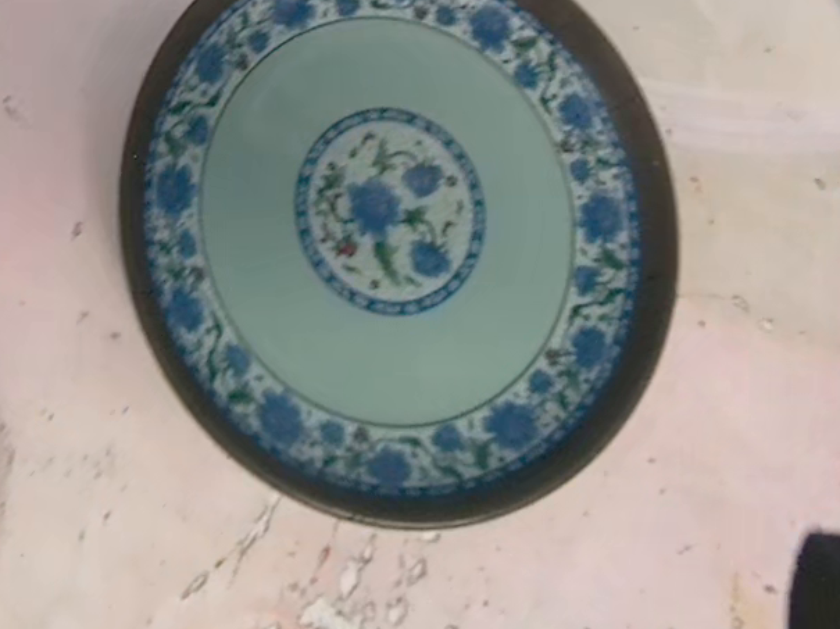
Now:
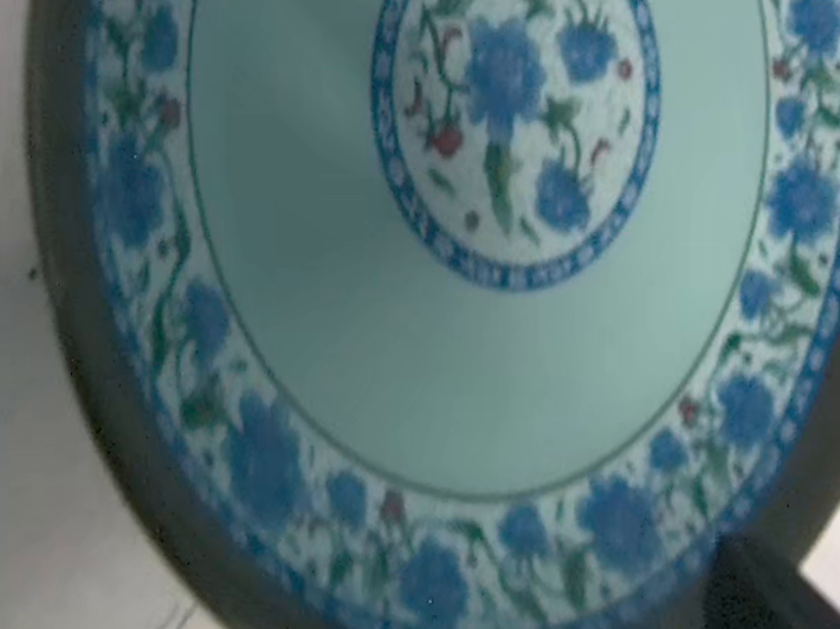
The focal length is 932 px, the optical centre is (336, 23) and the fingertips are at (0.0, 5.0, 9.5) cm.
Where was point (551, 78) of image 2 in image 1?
[404, 200]
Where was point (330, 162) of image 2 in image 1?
[287, 274]
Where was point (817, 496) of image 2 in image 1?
[639, 383]
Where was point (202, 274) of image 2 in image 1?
[231, 339]
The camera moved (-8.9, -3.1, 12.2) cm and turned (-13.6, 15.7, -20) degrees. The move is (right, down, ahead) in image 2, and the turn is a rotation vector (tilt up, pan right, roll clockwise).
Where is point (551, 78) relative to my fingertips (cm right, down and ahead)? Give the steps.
Same point in image 1: (404, 200)
Lens distortion: small
Corrected for the turn = (404, 200) rotated by (13.6, -15.7, 20) degrees = (124, -51)
Shift in x = 124 - 551 = -427 px
Pixels from centre = 124 - 336 = -212 px
Depth = (focal length * move right - pixels from centre * move ahead) / shift = (932 * (-8.9) - (-212) * 12.2) / (-427) = (-8294.8 - (-2586.4)) / (-427) = -5708.4 / (-427) = 13.4 cm
Right of the camera = (x - centre x) * depth / focal length = (551 - 336) * 13.4 / 932 = 3.1 cm
Down from the camera = (y - centre y) * depth / focal length = (78 - 23) * 13.4 / 932 = 0.8 cm
Offset = (right, down, depth) - fingertips = (3.1, 0.8, 13.4) - (0.0, 5.0, 9.5) = (3.1, -4.2, 3.9) cm
Would the fingertips close on that exact spot? no
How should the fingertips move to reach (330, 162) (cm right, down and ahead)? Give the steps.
Same point in image 1: (287, 274)
Lens distortion: small
Corrected for the turn = (287, 274) rotated by (13.6, -15.7, 20) degrees = (-18, -20)
Shift in x = -18 - 330 = -348 px
Pixels from centre = -18 - 336 = -354 px
Depth = (focal length * move right - pixels from centre * move ahead) / shift = (932 * (-8.9) - (-354) * 12.2) / (-348) = (-8294.8 - (-4318.8)) / (-348) = -3976 / (-348) = 11.4 cm
Right of the camera = (x - centre x) * depth / focal length = (330 - 336) * 11.4 / 932 = -0.1 cm
Down from the camera = (y - centre y) * depth / focal length = (162 - 23) * 11.4 / 932 = 1.7 cm
Offset = (right, down, depth) - fingertips = (-0.1, 1.7, 11.4) - (0.0, 5.0, 9.5) = (-0.1, -3.3, 1.9) cm
Would the fingertips close on that exact spot? no
